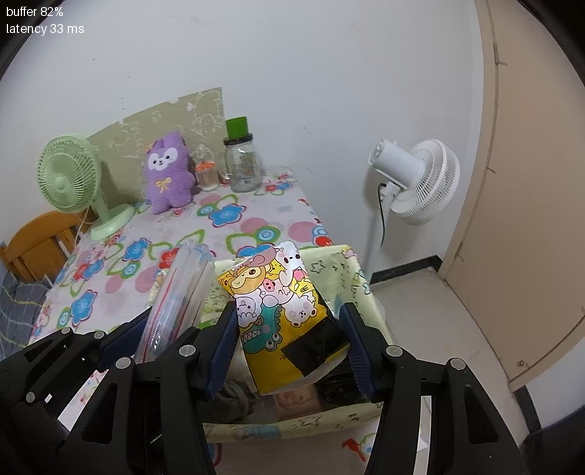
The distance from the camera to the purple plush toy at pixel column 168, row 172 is 492 mm.
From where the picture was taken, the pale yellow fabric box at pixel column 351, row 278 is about 191 mm away.
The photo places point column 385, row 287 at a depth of 1189 mm.
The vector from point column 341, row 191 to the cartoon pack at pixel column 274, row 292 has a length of 722 mm.
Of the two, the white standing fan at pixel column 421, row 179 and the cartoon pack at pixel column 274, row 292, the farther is the white standing fan.
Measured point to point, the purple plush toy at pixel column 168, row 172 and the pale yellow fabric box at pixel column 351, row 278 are 524 mm apart.
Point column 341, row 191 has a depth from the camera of 771 mm.
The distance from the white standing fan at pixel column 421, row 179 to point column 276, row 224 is 449 mm.
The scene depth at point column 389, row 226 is 944 mm.
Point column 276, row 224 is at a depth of 425 mm.
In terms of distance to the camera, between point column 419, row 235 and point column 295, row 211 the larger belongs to point column 419, row 235.
